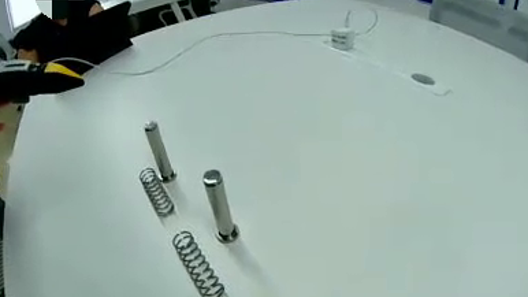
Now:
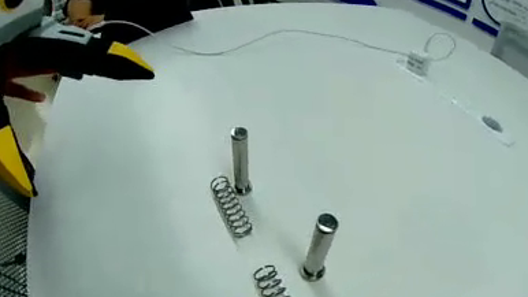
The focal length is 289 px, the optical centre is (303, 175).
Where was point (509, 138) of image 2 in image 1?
[442, 89]
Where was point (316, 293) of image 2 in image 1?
[233, 253]
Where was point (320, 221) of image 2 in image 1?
[206, 176]
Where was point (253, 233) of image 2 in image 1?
[176, 211]
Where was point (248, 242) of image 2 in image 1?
[172, 220]
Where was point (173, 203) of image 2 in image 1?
[113, 200]
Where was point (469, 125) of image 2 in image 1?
[400, 85]
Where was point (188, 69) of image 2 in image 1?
[126, 89]
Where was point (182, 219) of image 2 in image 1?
[120, 211]
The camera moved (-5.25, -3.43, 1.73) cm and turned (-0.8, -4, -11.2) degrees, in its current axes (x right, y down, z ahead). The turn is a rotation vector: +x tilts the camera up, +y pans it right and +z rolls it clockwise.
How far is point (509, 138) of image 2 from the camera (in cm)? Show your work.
Match in image 1: (442, 89)
Lens distortion: too large to triangulate
Depth by eye ≈ 36.3 cm
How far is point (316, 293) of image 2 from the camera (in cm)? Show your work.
Match in image 1: (233, 253)
Lens distortion: too large to triangulate
Depth by eye ≈ 17.6 cm
